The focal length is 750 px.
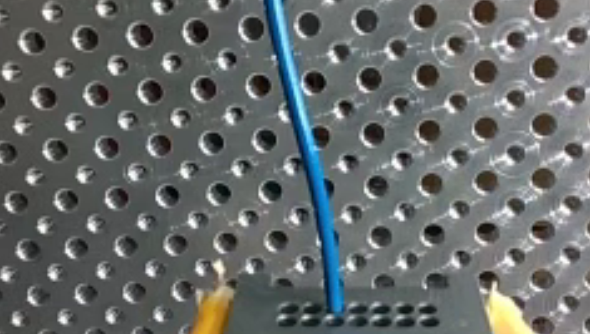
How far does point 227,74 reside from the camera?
0.902 feet

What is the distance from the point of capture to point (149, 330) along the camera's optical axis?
31.1 centimetres

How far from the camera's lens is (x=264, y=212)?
0.29 metres

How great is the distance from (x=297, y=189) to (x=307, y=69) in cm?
4.5

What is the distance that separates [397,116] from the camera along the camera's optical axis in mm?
270

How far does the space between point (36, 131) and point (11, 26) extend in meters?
0.04

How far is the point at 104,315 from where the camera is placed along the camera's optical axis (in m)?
0.31

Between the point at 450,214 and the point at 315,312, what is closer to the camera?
the point at 315,312

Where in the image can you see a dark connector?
(360, 325)

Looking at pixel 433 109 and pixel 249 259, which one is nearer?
pixel 433 109

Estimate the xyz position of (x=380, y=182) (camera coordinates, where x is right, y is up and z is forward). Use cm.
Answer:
(3.2, -0.6, 28.3)

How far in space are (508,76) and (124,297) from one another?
0.566 ft

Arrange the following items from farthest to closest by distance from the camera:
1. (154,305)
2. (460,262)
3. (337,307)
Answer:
(154,305), (460,262), (337,307)

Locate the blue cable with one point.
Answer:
(292, 79)

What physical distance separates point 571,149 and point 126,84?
162 mm

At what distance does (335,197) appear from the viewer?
0.28 metres

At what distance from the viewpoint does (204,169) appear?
28.7cm

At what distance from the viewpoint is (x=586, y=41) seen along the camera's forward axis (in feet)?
0.83

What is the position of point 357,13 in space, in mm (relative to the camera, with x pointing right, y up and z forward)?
(22, 53, 263)
